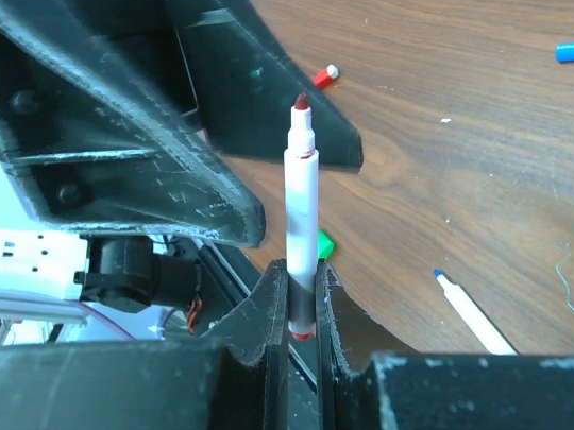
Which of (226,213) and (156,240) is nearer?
(226,213)

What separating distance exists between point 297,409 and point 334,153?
31.9cm

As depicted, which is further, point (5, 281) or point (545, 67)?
point (5, 281)

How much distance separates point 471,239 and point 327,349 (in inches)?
10.40

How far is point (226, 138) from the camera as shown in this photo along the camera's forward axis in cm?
16.5

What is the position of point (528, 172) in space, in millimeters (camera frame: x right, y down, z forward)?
(172, -30, 288)

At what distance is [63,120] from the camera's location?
0.417 feet

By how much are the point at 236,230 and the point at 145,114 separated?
0.116 feet

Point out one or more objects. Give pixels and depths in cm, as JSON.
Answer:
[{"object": "green cap", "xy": [326, 245], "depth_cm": 39.4}, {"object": "red cap", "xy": [325, 75], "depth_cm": 46.0}, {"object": "white blue-tipped pen", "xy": [471, 311], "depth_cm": 28.9}]

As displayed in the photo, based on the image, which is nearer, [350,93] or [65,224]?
[65,224]

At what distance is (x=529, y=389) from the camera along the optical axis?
0.031 metres

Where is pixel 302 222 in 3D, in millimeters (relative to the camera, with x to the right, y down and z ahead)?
(4, 2, 116)

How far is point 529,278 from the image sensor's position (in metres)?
0.270

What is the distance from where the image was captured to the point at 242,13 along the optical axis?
13.9 centimetres

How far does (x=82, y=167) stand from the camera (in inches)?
5.33

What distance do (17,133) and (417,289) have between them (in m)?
0.286

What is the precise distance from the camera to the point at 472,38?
1.145 ft

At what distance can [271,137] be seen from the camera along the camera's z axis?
150 millimetres
